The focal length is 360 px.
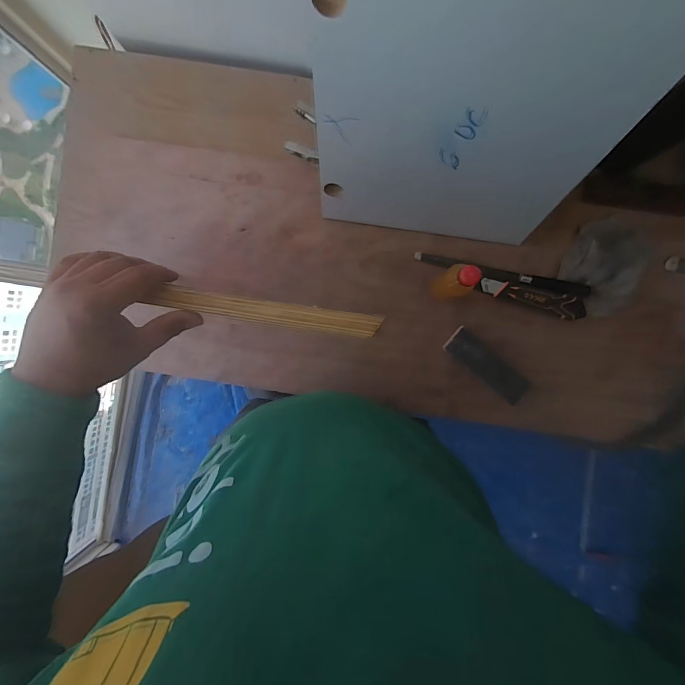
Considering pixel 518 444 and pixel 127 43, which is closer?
pixel 127 43

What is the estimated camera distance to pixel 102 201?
719 mm

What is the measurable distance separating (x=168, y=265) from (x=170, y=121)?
0.968ft

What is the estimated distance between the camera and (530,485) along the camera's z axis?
1.31 m

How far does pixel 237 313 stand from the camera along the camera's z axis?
0.33 metres

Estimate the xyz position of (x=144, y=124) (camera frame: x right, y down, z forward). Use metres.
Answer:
(-0.405, -0.445, 0.732)

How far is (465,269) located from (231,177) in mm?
495

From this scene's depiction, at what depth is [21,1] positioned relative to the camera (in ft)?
2.24

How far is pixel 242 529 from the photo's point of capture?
0.22m

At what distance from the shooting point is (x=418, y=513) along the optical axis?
0.24 meters

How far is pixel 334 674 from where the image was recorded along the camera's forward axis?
0.15 metres

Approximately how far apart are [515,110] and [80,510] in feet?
3.62

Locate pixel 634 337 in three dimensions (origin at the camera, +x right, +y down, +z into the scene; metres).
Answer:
(0.537, -0.010, 0.659)

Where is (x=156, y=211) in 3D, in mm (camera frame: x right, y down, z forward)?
(-371, -261, 712)

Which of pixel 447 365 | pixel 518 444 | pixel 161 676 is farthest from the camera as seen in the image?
pixel 518 444

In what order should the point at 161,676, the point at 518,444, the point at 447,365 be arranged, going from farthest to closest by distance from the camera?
1. the point at 518,444
2. the point at 447,365
3. the point at 161,676

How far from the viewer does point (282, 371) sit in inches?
28.38

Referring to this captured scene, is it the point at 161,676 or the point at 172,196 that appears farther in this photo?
the point at 172,196

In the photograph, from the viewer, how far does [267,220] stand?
2.339 ft

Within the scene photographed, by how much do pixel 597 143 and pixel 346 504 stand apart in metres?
0.55

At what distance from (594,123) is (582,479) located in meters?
1.28

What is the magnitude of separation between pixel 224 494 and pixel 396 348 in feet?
1.64

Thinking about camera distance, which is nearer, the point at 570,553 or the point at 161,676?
the point at 161,676
